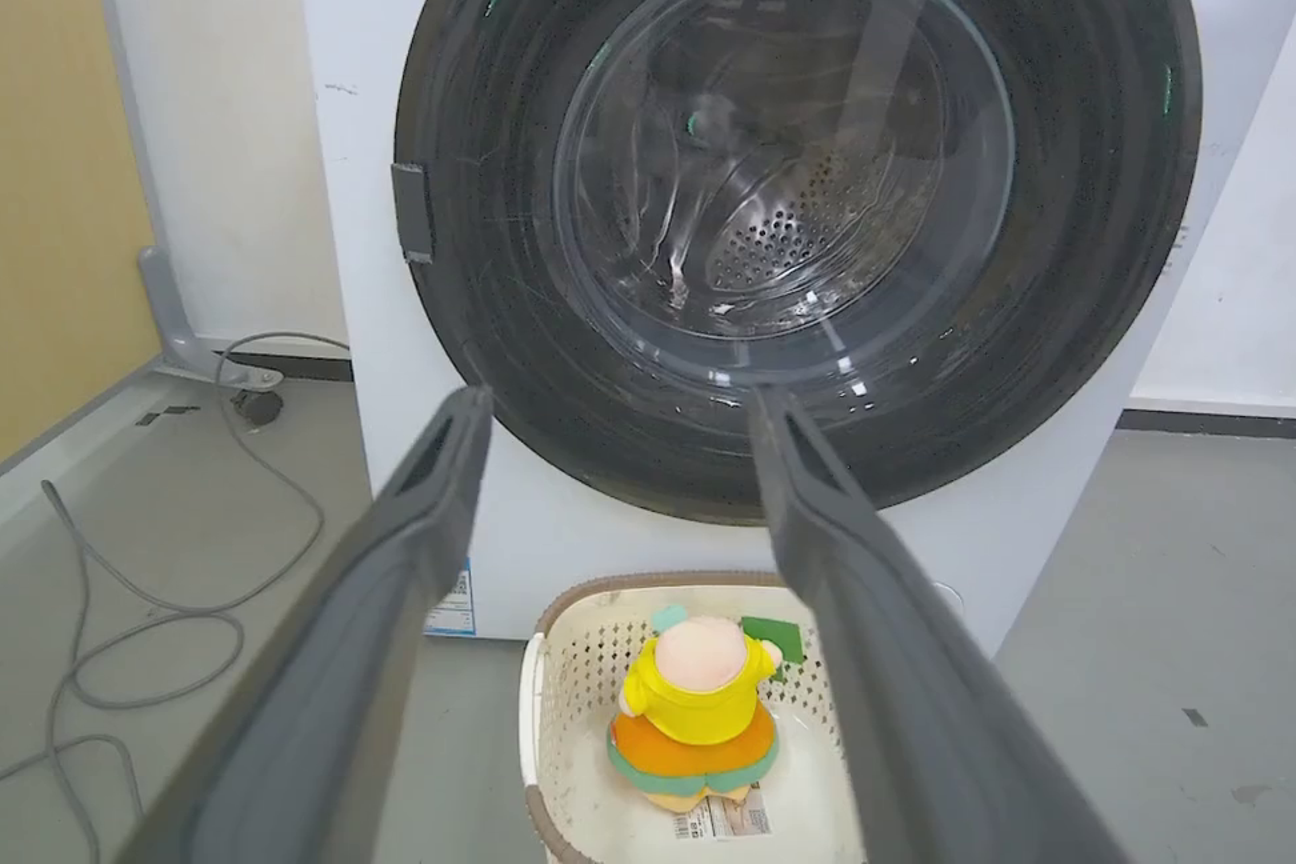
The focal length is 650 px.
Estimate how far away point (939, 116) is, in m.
0.441
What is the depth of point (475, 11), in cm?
35.6
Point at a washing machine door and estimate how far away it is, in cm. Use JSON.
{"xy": [1092, 306], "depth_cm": 42.6}
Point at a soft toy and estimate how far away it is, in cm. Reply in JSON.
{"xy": [699, 706], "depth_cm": 51.1}
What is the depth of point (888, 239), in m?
0.494
